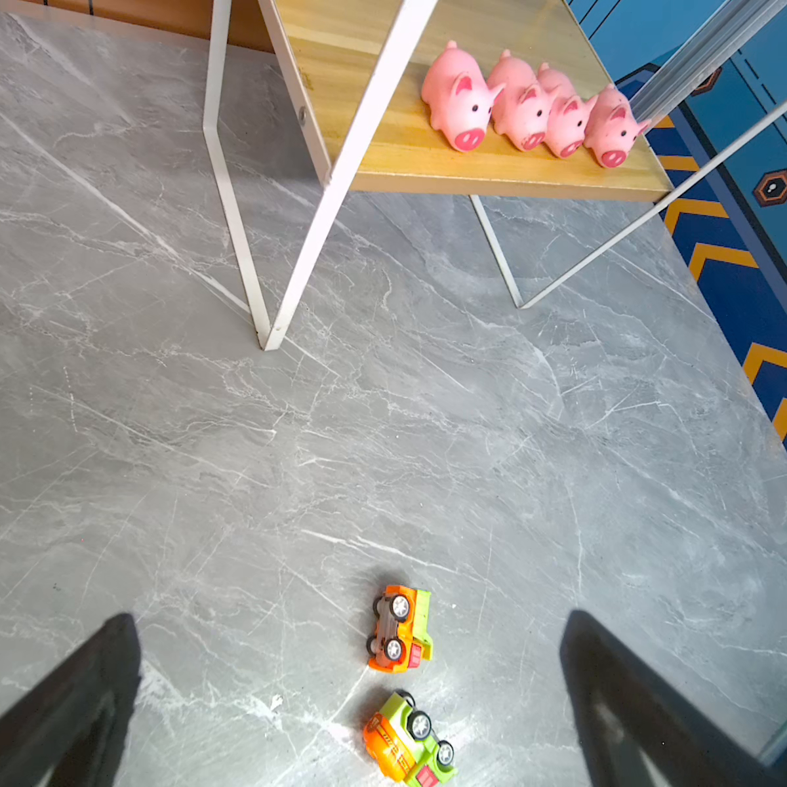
<question>Teleop check — nudging the hand 3 cm forward, would it still be short of the orange-and-green truck seen at <414, 758>?
1) Yes 2) No</question>
<answer>1</answer>
<question>Horizontal alignment with the orange-and-green truck seen at <414, 758> requires moving which way, left or right?
1) left 2) right</question>
<answer>2</answer>
<question>on the wrist cam picture how far up or down is the orange-and-green truck seen at <414, 758> from where the fingers aim
1) 21 cm up 2) 21 cm down</question>
<answer>2</answer>
